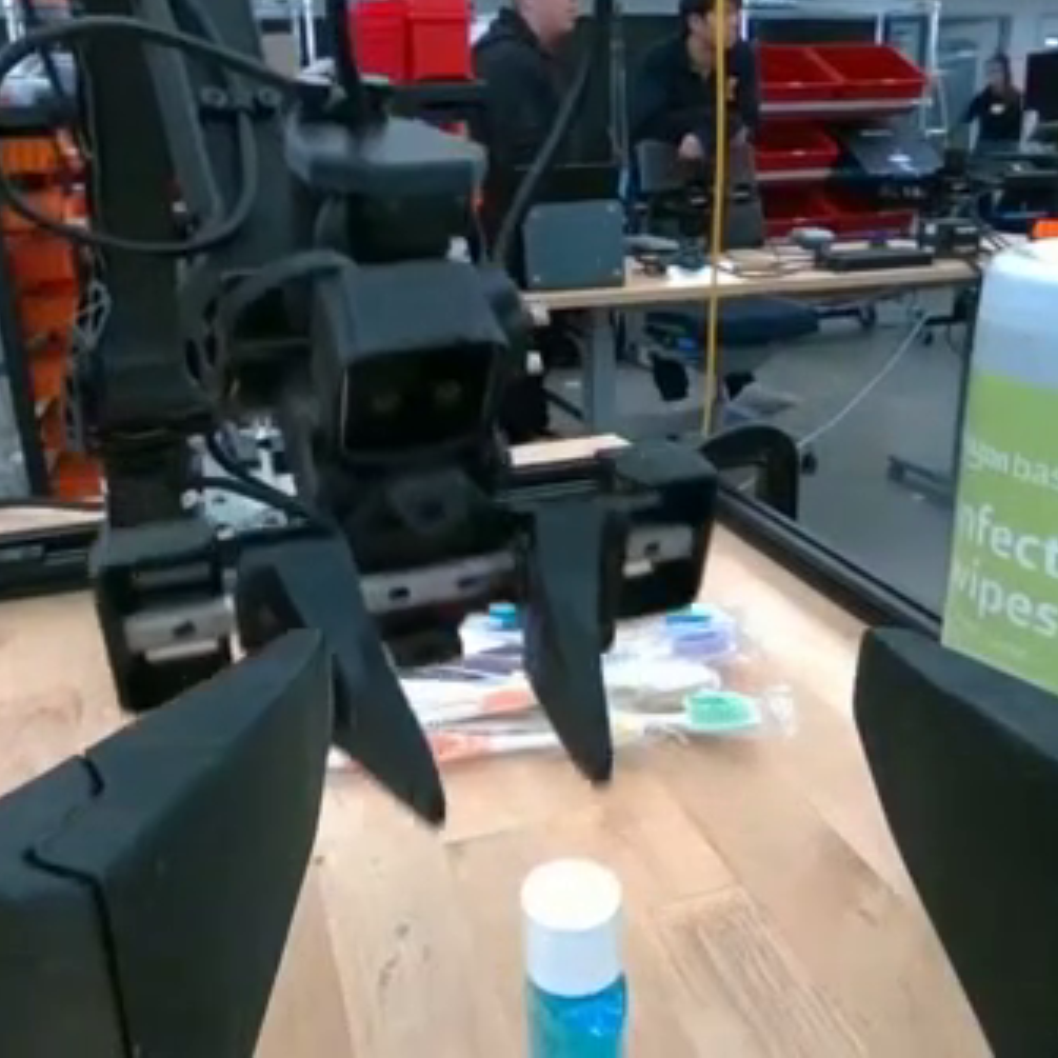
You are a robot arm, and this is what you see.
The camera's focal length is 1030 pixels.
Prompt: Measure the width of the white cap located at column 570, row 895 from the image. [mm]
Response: Around 20 mm.

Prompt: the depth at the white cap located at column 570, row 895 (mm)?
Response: Around 228 mm.

